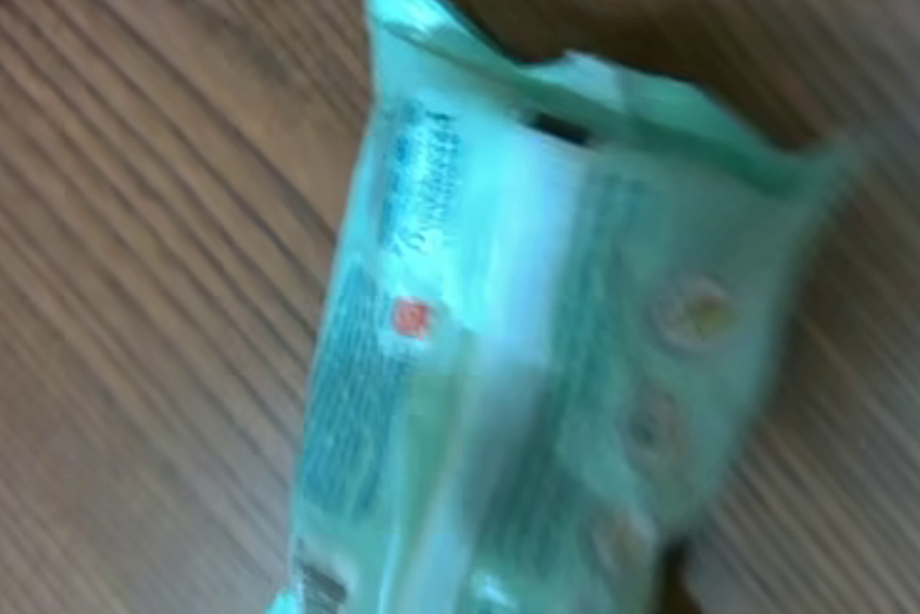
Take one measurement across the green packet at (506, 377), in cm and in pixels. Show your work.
Actual size ≈ 7.1 cm
Edge pixels: (323, 320), (733, 449)
Size in pixels = √((733 - 323)² + (449 - 320)²) = 430 px
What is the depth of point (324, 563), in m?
0.14
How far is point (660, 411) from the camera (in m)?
0.11
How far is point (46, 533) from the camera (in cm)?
19.7
